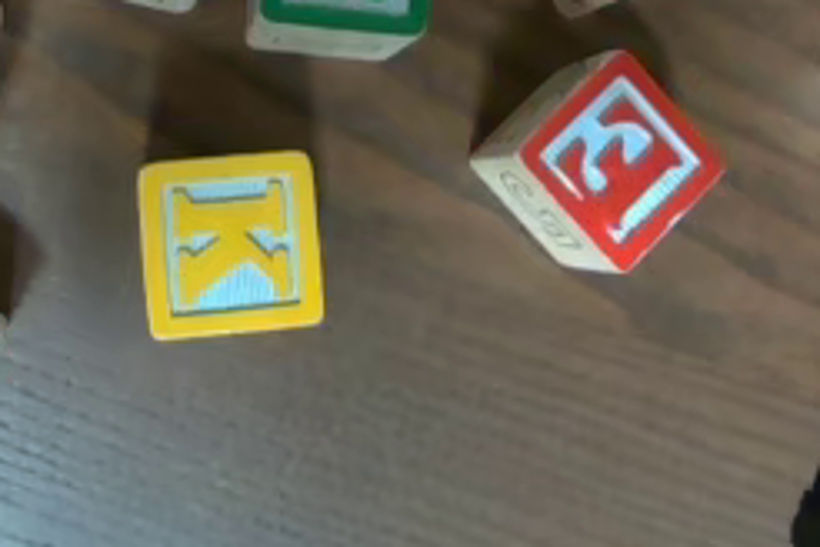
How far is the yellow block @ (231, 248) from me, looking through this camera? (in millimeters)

About 185 millimeters.

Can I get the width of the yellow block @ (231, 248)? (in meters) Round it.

About 0.03 meters.

